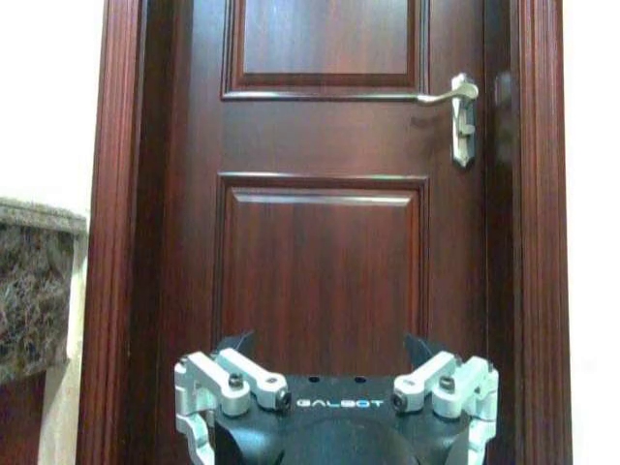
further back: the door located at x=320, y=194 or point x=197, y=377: the door located at x=320, y=194
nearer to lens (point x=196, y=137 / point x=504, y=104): point x=504, y=104
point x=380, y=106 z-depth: 26 inches
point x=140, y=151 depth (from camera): 23 inches
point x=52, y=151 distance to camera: 22 inches
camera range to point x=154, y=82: 24 inches
